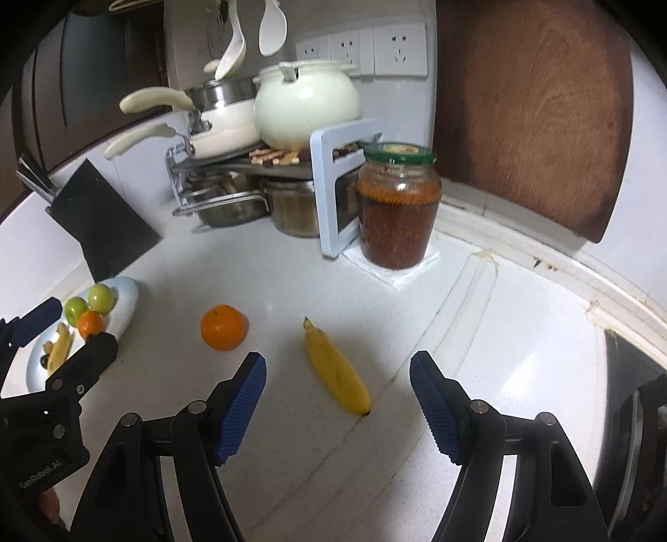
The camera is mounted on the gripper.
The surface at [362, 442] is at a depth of 17.5 centimetres.
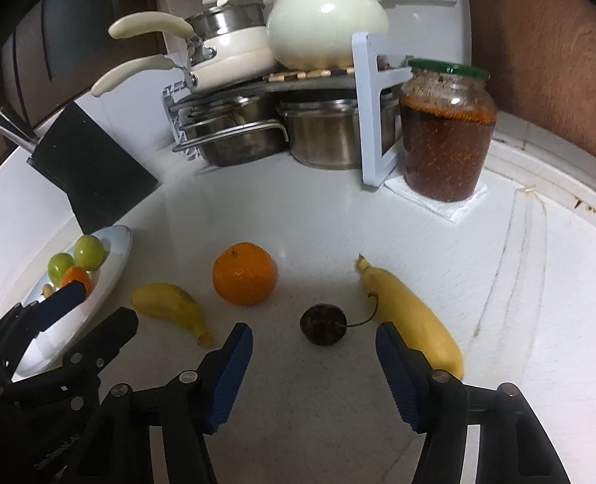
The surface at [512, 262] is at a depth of 16.4 centimetres.
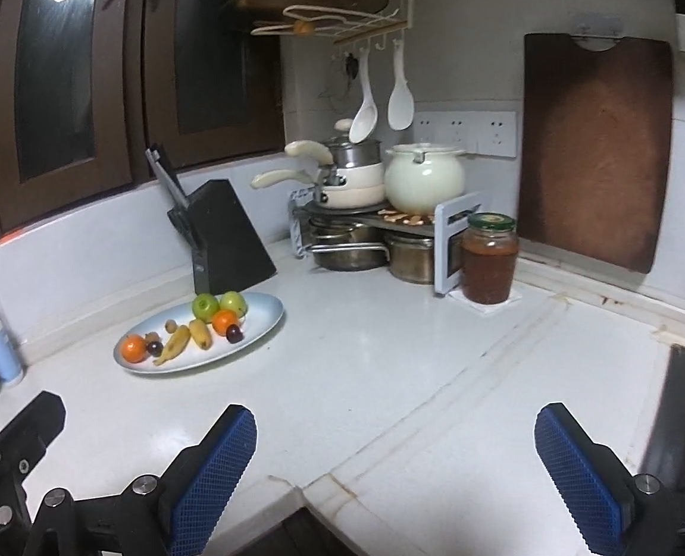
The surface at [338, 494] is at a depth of 30.1 centimetres.
